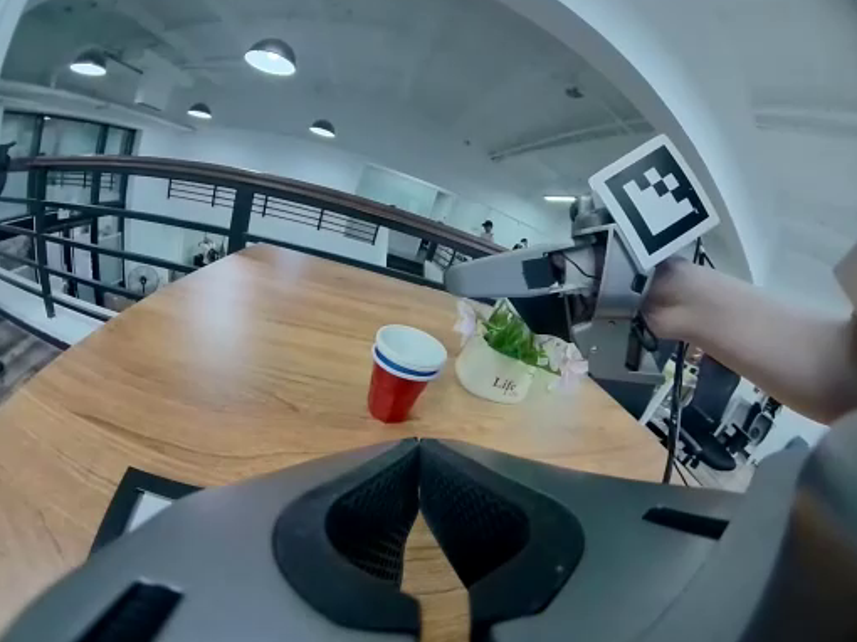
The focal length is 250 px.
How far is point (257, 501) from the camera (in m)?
0.052
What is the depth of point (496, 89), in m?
2.984
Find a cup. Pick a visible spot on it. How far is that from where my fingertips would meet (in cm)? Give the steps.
Where the fingertips would meet: pixel (433, 438), depth ≈ 11.0 cm
Cup: pixel (419, 350), depth ≈ 28.8 cm
Ahead = object depth - fingertip depth = 28.8 - 11.0 = 17.8 cm
Right of the fingertips ≈ -0.4 cm
Down from the fingertips ≈ -2.0 cm
Straight-line distance = sqrt(ahead^2 + right^2 + down^2) = sqrt(17.8^2 + (-0.4)^2 + (-2.0)^2) = 17.9 cm
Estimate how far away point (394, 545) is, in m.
0.077
